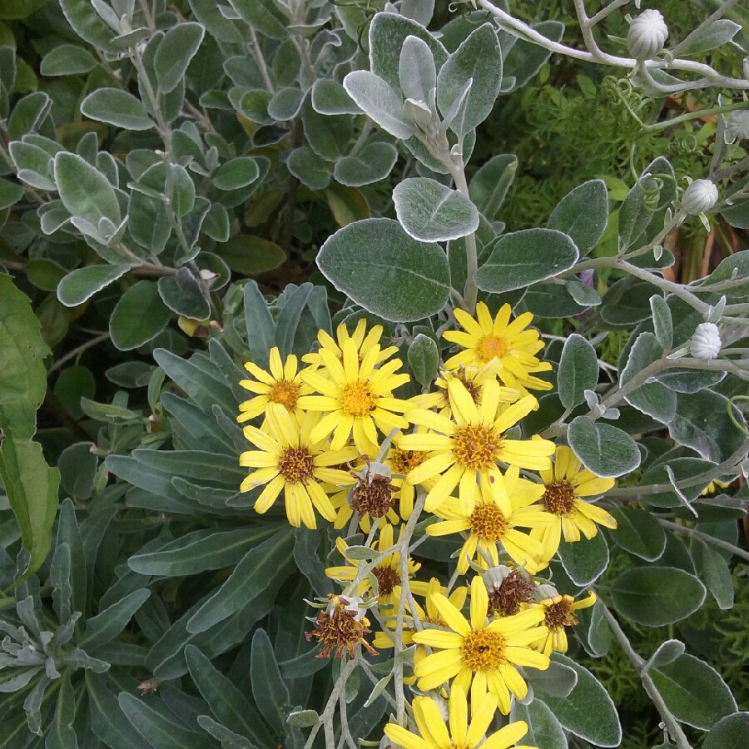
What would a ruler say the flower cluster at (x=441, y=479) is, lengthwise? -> about 9.5 cm
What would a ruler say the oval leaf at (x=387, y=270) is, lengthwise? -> about 3.0 cm
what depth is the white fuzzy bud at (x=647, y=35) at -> about 21.7 cm
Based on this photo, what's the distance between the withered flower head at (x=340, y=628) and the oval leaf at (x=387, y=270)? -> about 8.0 cm
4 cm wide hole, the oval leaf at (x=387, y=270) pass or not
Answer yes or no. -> yes
